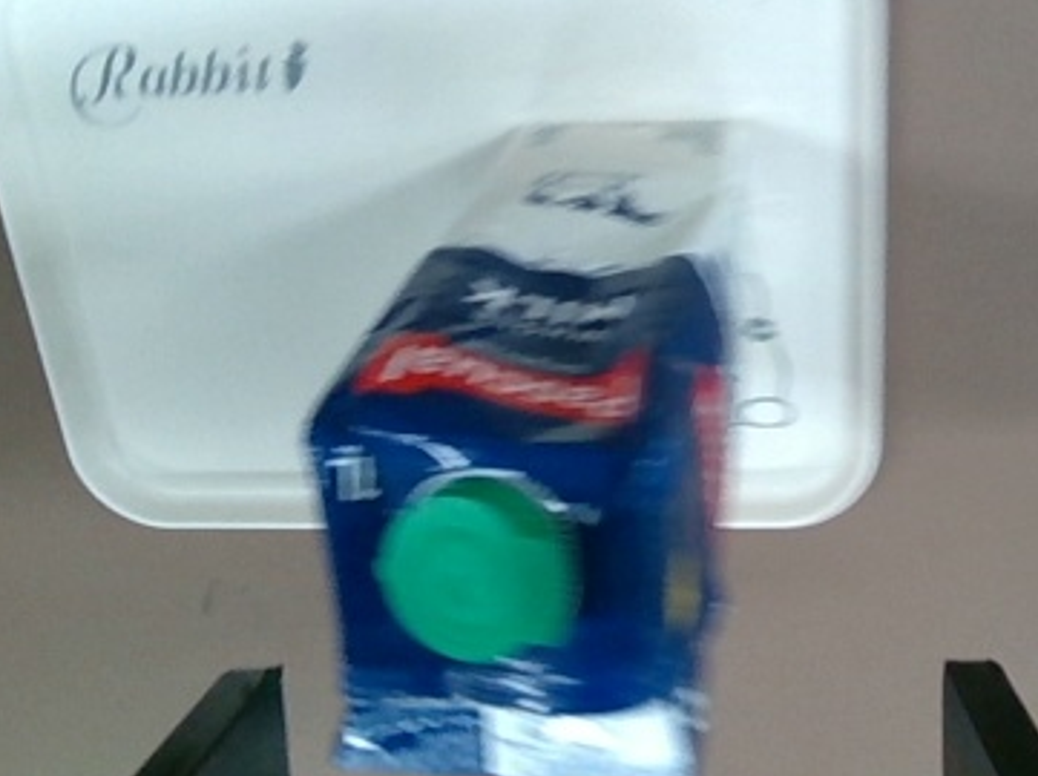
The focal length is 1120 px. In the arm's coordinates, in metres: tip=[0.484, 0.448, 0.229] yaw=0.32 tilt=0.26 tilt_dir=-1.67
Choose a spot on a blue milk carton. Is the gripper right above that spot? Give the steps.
Blue milk carton: at (519, 444)
Spot straight below the gripper: (652, 524)
Gap right in the image ≈ -0.025 m
Gap up in the image ≈ 0.015 m
Image right, in the arm's axes = (cos(yaw), sin(yaw)) = (cos(0.32), sin(0.32)) = (0.949, 0.315)
Image up, in the arm's axes = (-sin(yaw), cos(yaw)) = (-0.315, 0.949)
Move = gap right × image right + gap up × image up = -0.025 × (0.949, 0.315) + 0.015 × (-0.315, 0.949) = (-0.028, 0.006) m
Goal = tip + move = (0.484, 0.448) + (-0.028, 0.006) = (0.456, 0.454) m
Distance to move = √((-0.028)² + 0.006²) = 0.029 m
Lined up (within 0.02 m)? 0.029 ≥ 0.02, so no
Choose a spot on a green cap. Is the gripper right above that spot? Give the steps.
Green cap: at (472, 567)
Spot straight below the gripper: (652, 524)
Gap right in the image ≈ -0.031 m
Gap up in the image ≈ -0.004 m
Image right, in the arm's axes = (cos(yaw), sin(yaw)) = (cos(0.32), sin(0.32)) = (0.949, 0.315)
Image up, in the arm's axes = (-sin(yaw), cos(yaw)) = (-0.315, 0.949)
Move = gap right × image right + gap up × image up = -0.031 × (0.949, 0.315) + (-0.004) × (-0.315, 0.949) = (-0.028, -0.014) m
Goal = tip + move = (0.484, 0.448) + (-0.028, -0.014) = (0.456, 0.434) m
Distance to move = √((-0.028)² + (-0.014)²) = 0.031 m
Lined up (within 0.02 m)? 0.031 ≥ 0.02, so no
